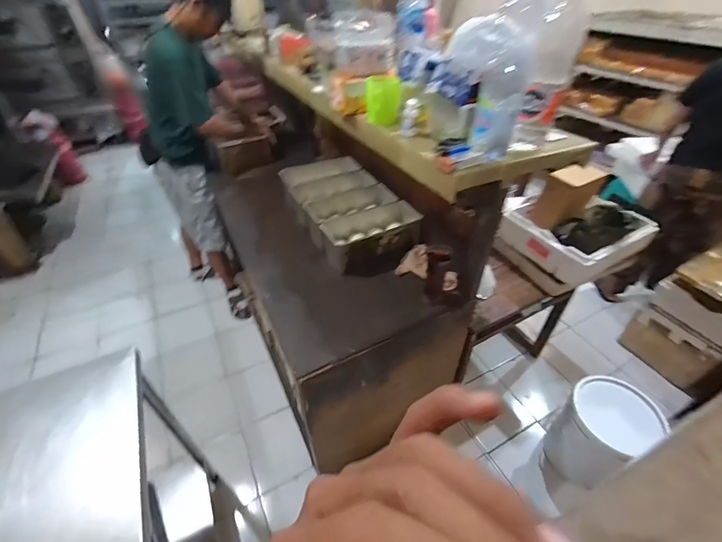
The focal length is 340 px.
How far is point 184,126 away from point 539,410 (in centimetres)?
225.3

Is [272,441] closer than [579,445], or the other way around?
[579,445]

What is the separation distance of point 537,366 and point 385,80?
5.376 feet

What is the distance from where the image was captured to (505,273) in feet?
4.763

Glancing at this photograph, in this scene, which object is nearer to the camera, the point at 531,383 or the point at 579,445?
the point at 579,445

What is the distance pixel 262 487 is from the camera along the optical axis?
58.79 inches

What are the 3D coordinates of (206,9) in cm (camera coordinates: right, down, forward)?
(-66.6, -112.5, 148.7)

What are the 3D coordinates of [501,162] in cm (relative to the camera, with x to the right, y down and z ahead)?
(30.7, -23.8, 75.7)

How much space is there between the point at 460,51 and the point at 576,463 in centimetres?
149.4

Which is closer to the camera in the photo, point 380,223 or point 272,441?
point 380,223

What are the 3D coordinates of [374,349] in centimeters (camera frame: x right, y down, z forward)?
(4.0, 24.8, 108.1)

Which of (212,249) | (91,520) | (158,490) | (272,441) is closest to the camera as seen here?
(91,520)

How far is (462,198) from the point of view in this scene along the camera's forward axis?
1.010 metres

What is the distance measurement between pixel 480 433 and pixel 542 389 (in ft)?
1.523

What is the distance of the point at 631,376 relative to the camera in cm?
192.5

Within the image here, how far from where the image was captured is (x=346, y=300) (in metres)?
1.097

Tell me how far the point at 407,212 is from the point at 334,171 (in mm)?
688

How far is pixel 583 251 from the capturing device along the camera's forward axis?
1229 mm

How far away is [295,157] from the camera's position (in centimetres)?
251.6

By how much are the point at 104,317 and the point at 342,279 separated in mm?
1782

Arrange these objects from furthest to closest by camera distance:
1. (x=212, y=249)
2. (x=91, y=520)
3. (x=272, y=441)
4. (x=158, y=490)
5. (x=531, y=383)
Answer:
(x=212, y=249) → (x=531, y=383) → (x=272, y=441) → (x=158, y=490) → (x=91, y=520)

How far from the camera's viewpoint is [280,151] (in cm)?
250.3

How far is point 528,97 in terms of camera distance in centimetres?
75.7
